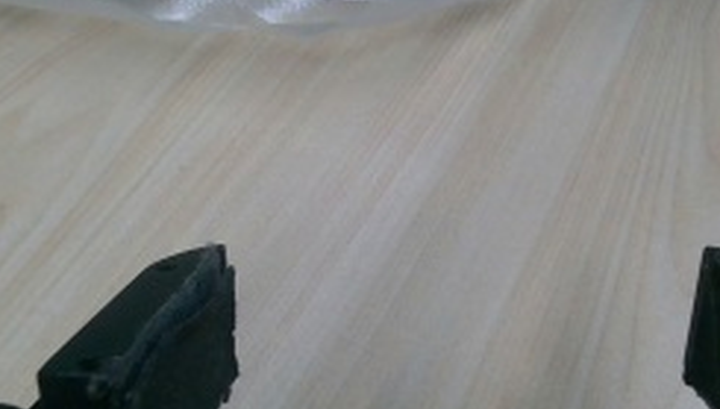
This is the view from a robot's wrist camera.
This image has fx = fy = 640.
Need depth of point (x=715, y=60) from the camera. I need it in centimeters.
19.2 centimeters
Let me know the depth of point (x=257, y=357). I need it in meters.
0.147 meters
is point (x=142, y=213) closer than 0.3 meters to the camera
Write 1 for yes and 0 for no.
1
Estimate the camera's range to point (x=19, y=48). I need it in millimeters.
214 millimeters
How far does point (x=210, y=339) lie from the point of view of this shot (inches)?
3.4 inches
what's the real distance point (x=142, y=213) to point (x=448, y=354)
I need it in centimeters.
8.9 centimeters
